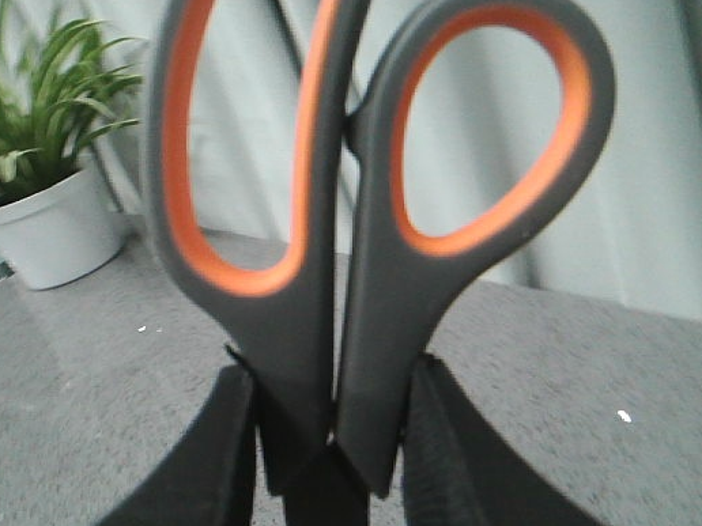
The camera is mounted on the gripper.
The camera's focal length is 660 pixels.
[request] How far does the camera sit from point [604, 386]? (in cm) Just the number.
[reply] 42.6
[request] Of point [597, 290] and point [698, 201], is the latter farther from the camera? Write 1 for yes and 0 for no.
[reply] 0
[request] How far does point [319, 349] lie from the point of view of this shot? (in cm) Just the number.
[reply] 11.0
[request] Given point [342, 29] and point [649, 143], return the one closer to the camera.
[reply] point [342, 29]
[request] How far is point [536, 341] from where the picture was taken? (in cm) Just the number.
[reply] 48.5
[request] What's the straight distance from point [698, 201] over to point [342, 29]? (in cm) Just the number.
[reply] 37.4
